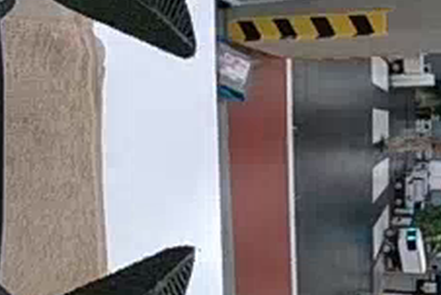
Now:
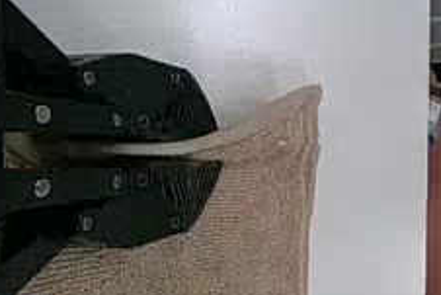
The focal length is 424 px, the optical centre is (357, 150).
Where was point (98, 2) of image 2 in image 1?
out of view
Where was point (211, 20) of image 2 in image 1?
out of view
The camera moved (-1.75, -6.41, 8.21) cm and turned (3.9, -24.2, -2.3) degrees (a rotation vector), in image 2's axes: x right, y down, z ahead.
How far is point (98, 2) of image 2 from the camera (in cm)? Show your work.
Same point in image 1: out of view, so can't triangulate
Depth by eye ≈ 16.0 cm
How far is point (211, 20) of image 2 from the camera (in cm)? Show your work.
Same point in image 1: out of view, so can't triangulate
Depth by eye ≈ 20.0 cm
